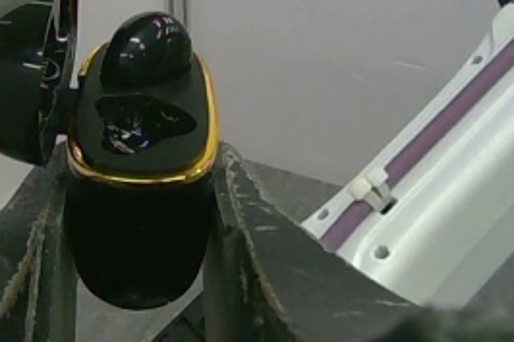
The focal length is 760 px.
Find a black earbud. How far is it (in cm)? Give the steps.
Position in the image: (151, 45)
Opposite edges: (107, 50), (192, 50)
Size in the image = 192 - 107 = 85 px
Real size ≈ 1.5 cm
Depth = focal length × real size / size in the image = 760 × 1.5 / 85 = 13.4 cm
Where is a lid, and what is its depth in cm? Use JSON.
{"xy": [18, 49], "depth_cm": 10.9}
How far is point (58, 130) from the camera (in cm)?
11.7
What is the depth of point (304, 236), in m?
0.101
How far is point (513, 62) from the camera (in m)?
0.302
